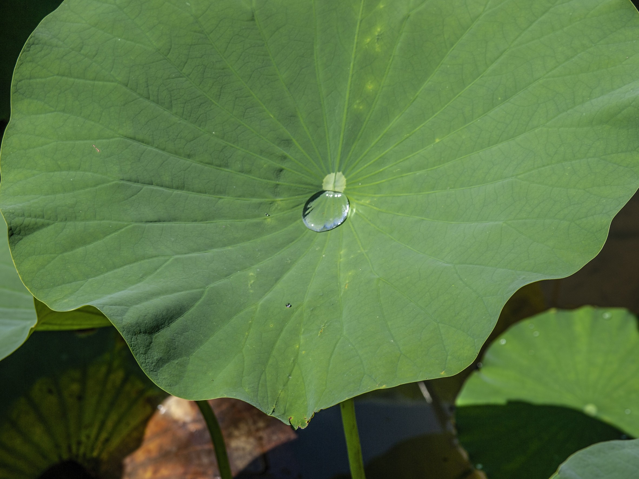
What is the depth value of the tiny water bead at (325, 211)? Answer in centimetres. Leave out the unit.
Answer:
38.4
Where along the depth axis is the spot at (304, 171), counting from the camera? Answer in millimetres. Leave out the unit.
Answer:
388
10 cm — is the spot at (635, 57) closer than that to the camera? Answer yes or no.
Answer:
no
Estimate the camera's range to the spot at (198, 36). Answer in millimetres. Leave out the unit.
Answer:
368
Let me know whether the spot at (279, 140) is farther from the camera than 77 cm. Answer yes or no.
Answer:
no
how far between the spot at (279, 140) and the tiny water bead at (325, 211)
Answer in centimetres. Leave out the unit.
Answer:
5.1
